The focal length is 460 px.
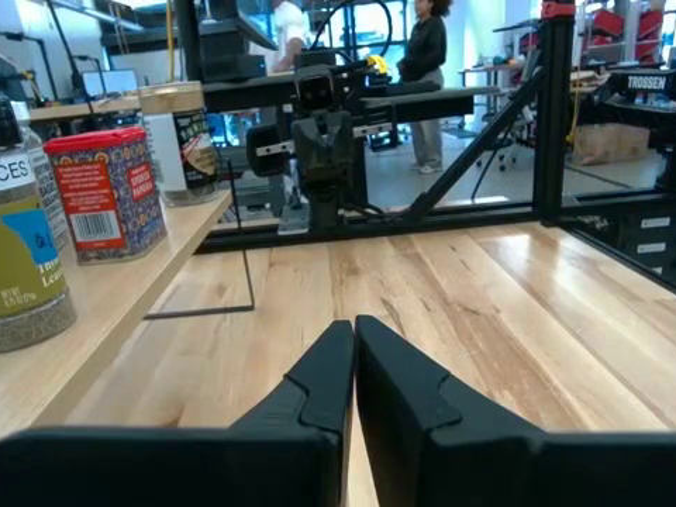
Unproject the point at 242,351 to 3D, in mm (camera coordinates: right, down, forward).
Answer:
(-95, 97, 449)

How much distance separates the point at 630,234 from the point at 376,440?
93.7 centimetres

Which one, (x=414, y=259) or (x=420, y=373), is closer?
(x=420, y=373)

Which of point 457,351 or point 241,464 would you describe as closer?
point 241,464

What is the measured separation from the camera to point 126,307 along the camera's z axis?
9.17 inches

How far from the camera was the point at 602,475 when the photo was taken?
0.119ft

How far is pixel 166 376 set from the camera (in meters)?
0.422

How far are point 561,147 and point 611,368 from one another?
471 mm

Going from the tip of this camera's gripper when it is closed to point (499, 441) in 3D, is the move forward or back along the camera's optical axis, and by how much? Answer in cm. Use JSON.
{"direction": "back", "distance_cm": 6.8}

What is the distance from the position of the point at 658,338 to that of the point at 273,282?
422 millimetres

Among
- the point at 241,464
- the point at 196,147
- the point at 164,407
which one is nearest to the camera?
the point at 241,464

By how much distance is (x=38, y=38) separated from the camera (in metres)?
3.494

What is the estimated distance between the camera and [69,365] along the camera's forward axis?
185mm

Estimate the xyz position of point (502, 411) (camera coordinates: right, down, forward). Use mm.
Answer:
(23, 22, 64)

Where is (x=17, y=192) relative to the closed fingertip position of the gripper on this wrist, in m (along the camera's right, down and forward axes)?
(-0.146, -0.047, 0.084)

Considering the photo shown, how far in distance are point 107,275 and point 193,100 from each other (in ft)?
0.760

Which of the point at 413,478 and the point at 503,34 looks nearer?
the point at 413,478

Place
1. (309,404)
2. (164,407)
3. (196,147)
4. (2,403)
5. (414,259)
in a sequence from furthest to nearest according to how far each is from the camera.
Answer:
(414,259)
(196,147)
(164,407)
(2,403)
(309,404)

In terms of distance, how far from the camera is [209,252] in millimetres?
770

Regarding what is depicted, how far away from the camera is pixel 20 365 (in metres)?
0.185

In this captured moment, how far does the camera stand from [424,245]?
2.316ft

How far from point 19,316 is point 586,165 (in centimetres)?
449.1

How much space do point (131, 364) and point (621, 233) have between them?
2.776 feet

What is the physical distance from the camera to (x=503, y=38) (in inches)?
185.76

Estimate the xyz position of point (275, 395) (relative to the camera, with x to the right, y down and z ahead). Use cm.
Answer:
(-0.9, 2.1, 6.6)

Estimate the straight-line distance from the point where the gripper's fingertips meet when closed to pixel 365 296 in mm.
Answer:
439

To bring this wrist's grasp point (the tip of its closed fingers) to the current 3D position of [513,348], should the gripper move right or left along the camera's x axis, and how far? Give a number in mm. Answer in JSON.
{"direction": "right", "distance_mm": 149}
